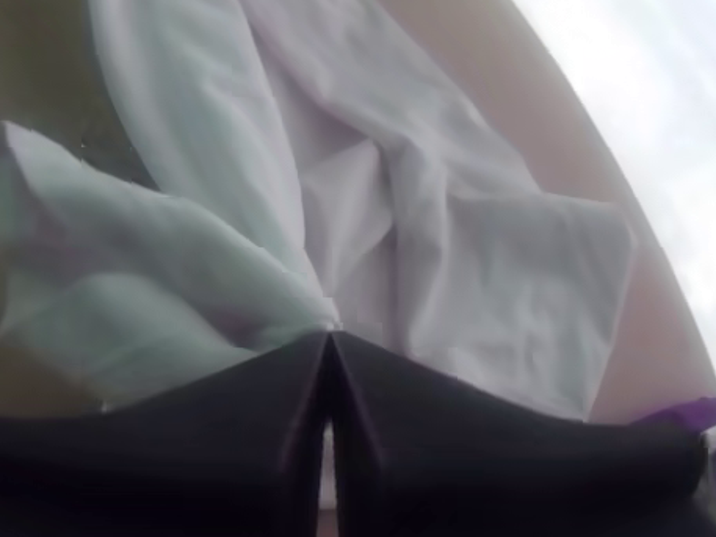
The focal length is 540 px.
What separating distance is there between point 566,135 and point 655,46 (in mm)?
294

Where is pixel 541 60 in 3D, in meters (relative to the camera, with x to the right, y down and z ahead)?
(0.205, -0.225, 0.538)

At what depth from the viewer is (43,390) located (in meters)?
0.259

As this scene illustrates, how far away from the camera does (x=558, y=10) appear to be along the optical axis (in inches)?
28.34

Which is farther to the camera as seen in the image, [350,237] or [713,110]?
[713,110]

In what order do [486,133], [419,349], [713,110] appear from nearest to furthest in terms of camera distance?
[419,349] → [486,133] → [713,110]

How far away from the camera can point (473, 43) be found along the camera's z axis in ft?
1.649

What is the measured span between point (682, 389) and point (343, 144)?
1.304 ft

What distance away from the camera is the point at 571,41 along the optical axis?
2.368 feet

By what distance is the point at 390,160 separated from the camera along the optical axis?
0.383 m

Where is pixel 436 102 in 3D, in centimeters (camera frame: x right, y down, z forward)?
(6.6, -13.6, 42.8)

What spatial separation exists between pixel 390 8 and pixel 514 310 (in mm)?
309

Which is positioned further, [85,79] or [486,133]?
[486,133]

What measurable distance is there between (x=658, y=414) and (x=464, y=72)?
36.2 centimetres

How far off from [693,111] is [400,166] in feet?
1.666

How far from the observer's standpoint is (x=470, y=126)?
1.402 ft

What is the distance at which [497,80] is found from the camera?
19.44 inches

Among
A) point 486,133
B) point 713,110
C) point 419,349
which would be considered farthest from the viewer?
point 713,110

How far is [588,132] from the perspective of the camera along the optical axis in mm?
524

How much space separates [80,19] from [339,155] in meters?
0.231

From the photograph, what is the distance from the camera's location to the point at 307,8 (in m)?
0.415

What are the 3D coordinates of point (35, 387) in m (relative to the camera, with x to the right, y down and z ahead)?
(-0.178, 0.072, 0.257)
